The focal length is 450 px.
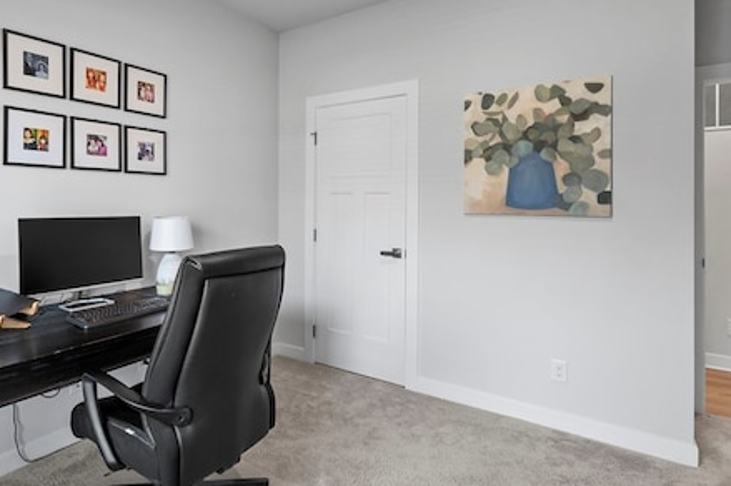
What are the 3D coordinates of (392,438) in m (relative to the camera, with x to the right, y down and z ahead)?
(0.13, 1.05, 2.54)

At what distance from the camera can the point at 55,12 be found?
79.1 inches

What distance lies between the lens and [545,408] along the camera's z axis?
9.27 ft

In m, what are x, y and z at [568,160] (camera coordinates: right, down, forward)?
(1.11, -0.47, 2.65)

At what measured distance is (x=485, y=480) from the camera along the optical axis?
2.21 metres

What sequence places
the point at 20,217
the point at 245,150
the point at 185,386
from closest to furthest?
the point at 185,386
the point at 20,217
the point at 245,150

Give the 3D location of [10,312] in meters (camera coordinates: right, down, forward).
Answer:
(-1.30, 0.25, 1.50)

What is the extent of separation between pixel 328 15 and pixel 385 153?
1186mm

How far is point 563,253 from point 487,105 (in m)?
0.99

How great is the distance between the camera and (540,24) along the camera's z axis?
270 cm

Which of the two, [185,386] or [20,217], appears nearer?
[185,386]

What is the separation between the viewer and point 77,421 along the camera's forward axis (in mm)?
1509

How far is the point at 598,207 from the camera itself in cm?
261

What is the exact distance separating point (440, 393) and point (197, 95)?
8.44 feet

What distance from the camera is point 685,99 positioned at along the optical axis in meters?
2.40

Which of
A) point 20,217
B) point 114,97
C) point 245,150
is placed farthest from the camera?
point 245,150

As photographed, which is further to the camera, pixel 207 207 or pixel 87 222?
pixel 207 207

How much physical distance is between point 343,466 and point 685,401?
1.71 m

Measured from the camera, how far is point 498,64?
282 cm

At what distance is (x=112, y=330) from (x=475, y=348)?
85.3 inches

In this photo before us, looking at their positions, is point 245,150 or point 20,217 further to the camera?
point 245,150

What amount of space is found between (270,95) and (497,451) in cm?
292

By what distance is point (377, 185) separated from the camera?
329 centimetres
